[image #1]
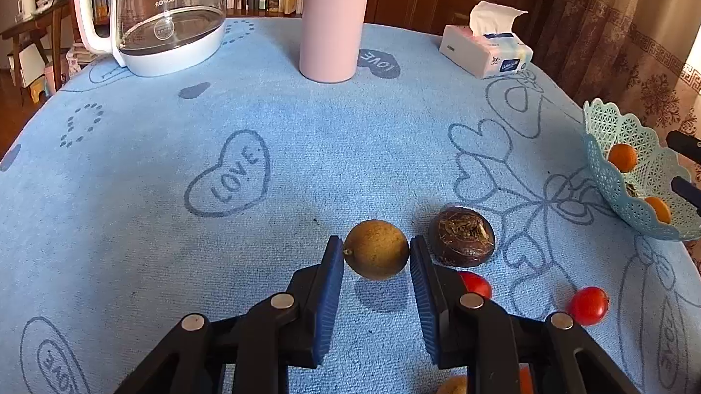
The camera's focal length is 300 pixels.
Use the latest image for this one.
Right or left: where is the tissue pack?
Right
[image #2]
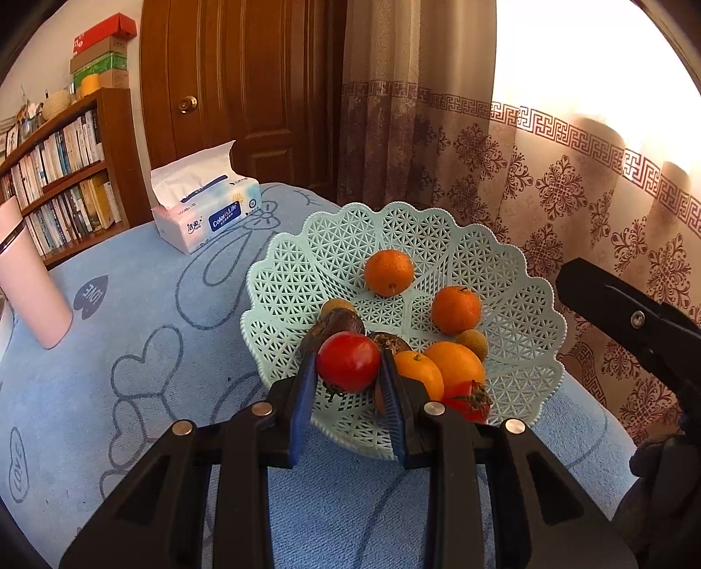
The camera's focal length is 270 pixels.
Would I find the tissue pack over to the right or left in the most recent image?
Left
